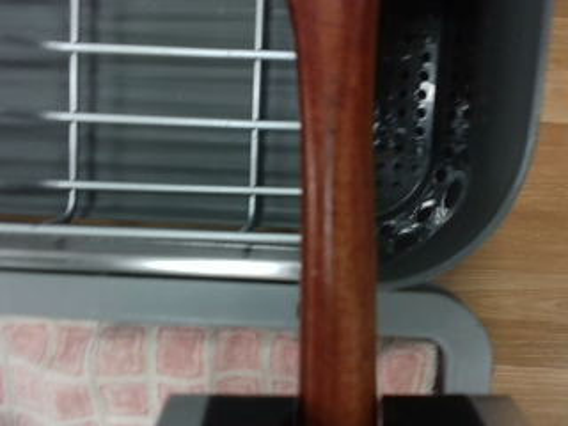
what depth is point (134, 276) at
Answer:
I'd say 7.4 in.
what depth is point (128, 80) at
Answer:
I'd say 10.4 in.
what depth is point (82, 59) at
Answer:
I'd say 10.4 in.
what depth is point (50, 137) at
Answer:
I'd say 10.6 in.
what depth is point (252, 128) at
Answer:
I'd say 10.0 in.
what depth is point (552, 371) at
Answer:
I'd say 12.0 in.
